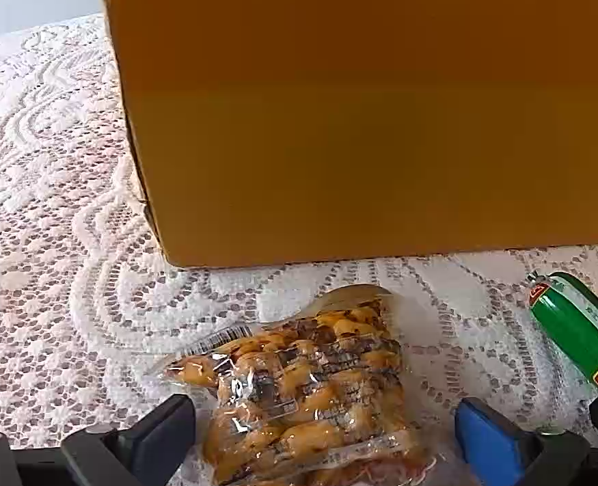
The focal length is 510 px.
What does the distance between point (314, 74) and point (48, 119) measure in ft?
0.747

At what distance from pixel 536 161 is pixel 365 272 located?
0.260ft

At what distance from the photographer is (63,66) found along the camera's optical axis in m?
0.355

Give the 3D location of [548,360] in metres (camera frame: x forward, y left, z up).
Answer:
(0.169, -0.092, -0.042)

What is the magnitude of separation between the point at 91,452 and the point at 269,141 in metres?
0.107

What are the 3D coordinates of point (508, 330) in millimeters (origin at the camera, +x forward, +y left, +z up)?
(179, -79, -32)

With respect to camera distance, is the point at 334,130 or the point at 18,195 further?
the point at 18,195

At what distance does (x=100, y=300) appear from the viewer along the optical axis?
0.633ft

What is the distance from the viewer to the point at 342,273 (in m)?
0.200

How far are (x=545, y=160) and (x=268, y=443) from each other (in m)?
0.138

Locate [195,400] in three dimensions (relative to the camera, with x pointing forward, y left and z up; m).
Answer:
(0.141, 0.030, -0.045)

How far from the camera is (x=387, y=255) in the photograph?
0.203m

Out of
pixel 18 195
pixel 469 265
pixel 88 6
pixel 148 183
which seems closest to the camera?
pixel 148 183

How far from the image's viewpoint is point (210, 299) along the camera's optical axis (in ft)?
0.632

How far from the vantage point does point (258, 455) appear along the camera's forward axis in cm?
12.3

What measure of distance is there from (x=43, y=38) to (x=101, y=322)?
0.354 metres

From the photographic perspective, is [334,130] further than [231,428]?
Yes

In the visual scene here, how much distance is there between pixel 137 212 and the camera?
22.7cm

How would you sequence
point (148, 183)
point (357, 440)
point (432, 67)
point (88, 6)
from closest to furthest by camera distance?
point (357, 440) → point (432, 67) → point (148, 183) → point (88, 6)

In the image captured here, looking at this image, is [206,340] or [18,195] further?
[18,195]

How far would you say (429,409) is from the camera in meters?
0.158

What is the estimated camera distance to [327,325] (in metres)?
0.153

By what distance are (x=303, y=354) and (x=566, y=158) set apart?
121 mm
